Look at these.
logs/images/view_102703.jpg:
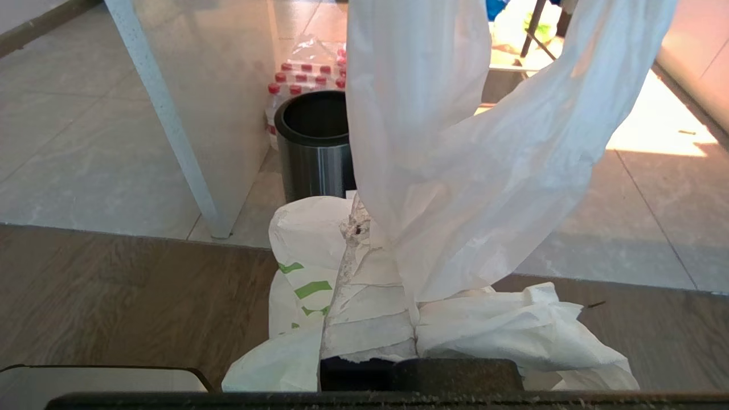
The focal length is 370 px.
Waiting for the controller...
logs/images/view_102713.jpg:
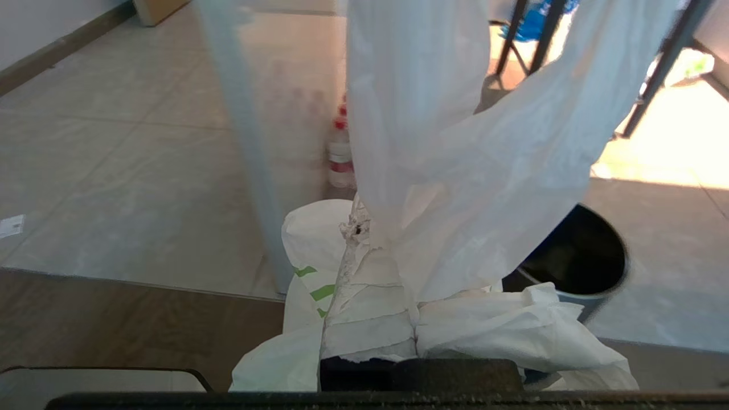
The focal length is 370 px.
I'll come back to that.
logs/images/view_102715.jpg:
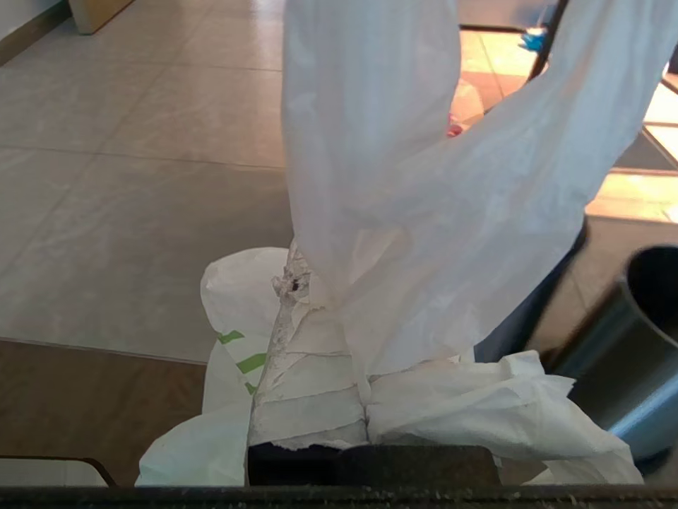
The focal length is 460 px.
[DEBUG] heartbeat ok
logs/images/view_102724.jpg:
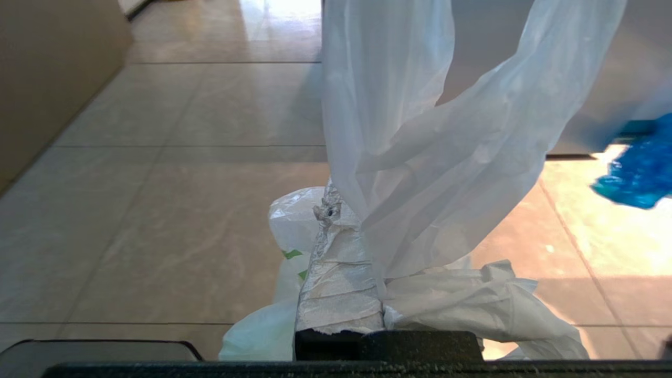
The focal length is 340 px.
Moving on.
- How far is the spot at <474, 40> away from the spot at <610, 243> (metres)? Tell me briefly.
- That's roughly 0.631 metres.
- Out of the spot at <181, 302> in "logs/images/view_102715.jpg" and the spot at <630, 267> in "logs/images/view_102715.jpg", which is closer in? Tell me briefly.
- The spot at <630, 267> in "logs/images/view_102715.jpg", by the look of it.
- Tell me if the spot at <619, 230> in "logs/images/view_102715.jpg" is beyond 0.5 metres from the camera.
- yes
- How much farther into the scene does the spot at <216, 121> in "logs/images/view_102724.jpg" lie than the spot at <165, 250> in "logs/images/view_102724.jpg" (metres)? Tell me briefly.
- 0.391 metres behind.
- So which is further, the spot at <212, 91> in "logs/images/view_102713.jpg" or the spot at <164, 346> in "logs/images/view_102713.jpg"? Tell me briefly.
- I think the spot at <212, 91> in "logs/images/view_102713.jpg".
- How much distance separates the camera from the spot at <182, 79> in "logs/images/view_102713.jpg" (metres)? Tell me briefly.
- The spot at <182, 79> in "logs/images/view_102713.jpg" sits about 1.509 metres away.
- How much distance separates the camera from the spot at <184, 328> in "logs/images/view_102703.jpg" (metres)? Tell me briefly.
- The spot at <184, 328> in "logs/images/view_102703.jpg" sits about 0.765 metres away.
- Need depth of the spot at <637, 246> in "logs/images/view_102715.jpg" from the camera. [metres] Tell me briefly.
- The depth is 1.132 metres.
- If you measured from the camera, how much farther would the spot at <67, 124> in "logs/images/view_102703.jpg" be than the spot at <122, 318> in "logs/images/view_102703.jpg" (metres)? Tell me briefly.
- 0.469 metres.
